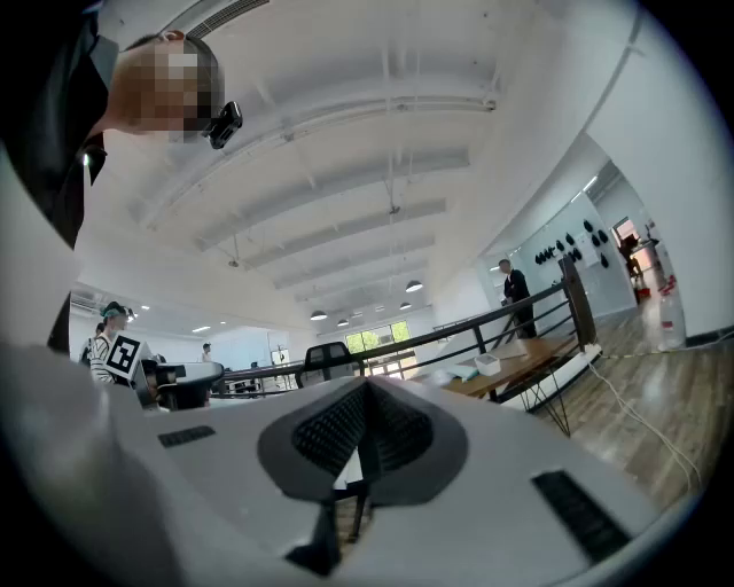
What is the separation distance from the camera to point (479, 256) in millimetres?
3370

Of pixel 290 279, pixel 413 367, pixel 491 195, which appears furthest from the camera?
pixel 290 279

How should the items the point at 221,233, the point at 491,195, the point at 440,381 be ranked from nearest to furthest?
the point at 440,381
the point at 491,195
the point at 221,233

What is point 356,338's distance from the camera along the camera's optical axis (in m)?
6.730

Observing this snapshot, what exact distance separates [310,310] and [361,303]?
6.929 feet

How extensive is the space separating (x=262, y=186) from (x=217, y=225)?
1.312m

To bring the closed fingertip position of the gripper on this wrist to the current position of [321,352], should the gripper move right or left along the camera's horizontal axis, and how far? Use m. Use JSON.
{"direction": "left", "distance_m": 0.340}

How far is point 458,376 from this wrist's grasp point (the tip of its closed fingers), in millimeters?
1074

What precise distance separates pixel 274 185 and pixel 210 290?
10.025ft

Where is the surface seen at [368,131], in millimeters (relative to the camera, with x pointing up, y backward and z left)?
(2211, -1904, -25)

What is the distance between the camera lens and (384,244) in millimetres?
4991

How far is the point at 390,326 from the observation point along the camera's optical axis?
265.28 inches

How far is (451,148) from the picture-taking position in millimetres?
2327

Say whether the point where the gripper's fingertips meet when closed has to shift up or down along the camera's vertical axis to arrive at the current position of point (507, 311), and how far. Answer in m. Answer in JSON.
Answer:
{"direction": "down", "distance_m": 0.153}

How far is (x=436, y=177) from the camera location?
293.3 cm

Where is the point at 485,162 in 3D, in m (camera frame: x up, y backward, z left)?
(2.103, -2.119, -1.959)

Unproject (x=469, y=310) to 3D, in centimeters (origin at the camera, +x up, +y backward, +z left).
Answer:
(-60.3, -457.2, -299.2)

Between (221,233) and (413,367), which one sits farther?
(221,233)

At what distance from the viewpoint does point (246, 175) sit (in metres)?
2.004

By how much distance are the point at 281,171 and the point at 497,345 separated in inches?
180.97

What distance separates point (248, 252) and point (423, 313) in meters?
6.329

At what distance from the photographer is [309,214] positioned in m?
3.254

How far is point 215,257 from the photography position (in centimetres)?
320.2

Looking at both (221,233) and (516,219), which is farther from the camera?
(221,233)

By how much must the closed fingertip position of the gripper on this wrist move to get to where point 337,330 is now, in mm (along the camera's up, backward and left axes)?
(-1614, -6674, 1169)

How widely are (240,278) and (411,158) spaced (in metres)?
4.948

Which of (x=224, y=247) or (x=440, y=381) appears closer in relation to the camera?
(x=440, y=381)
